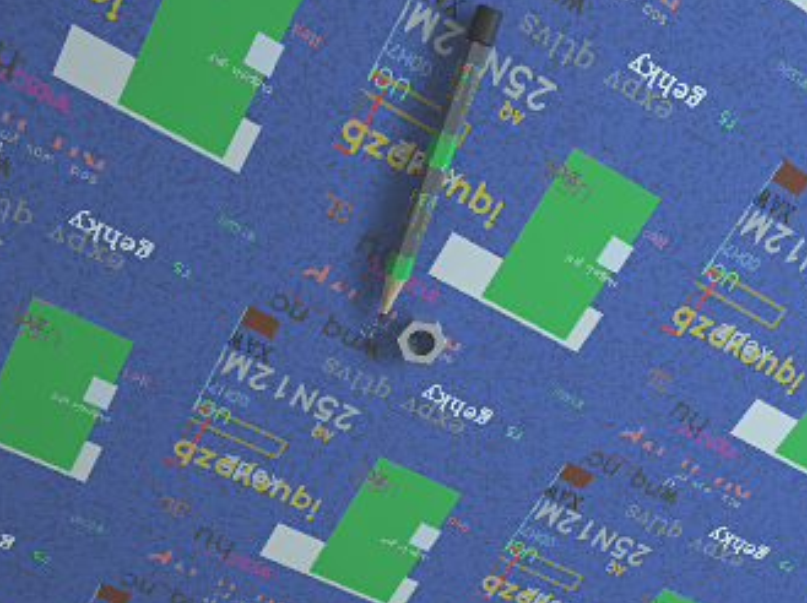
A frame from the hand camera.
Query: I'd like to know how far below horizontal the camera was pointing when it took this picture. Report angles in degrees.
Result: 69°.
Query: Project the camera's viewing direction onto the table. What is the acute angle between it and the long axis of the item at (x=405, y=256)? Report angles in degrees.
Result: 21°.
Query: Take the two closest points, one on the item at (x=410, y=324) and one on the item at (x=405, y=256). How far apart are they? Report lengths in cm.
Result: 1 centimeter.
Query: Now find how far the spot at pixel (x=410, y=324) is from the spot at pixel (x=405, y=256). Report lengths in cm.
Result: 3 centimeters.
